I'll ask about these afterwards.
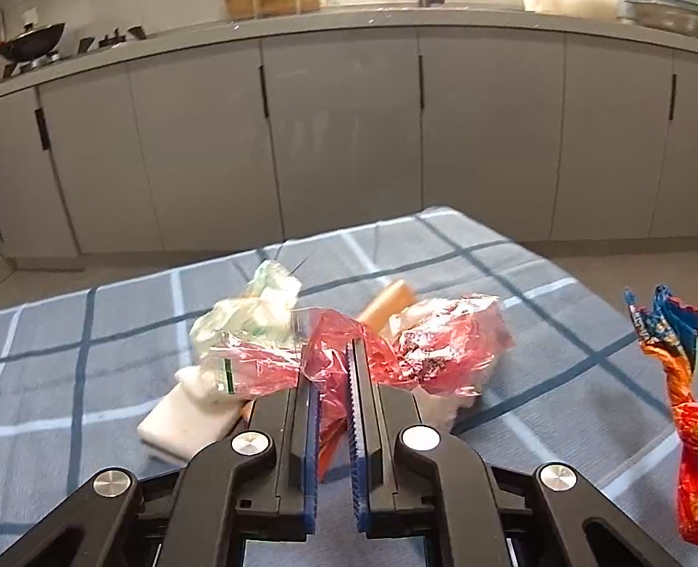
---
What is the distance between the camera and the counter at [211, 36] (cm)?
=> 105.4
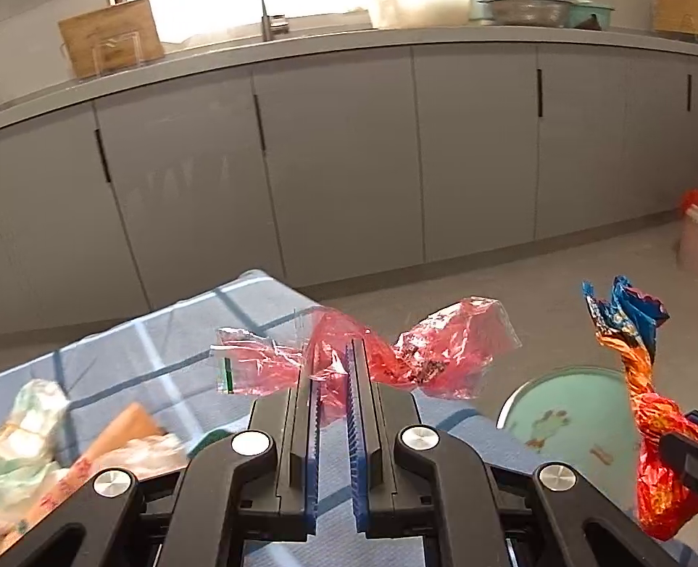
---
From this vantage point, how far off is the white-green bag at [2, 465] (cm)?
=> 21.4
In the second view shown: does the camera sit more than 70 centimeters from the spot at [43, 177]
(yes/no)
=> Yes.
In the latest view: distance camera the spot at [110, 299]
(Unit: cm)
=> 122.3
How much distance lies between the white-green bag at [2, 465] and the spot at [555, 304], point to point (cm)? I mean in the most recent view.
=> 133.4
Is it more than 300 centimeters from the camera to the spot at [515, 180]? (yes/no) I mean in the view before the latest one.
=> No.
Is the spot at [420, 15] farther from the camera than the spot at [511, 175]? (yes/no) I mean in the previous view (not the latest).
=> No.
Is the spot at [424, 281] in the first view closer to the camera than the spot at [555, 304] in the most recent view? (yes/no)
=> Yes.
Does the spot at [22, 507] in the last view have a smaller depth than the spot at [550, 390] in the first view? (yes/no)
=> Yes.
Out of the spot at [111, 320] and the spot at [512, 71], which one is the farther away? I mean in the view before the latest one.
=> spot at [512, 71]
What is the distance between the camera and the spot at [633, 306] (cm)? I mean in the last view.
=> 22.5
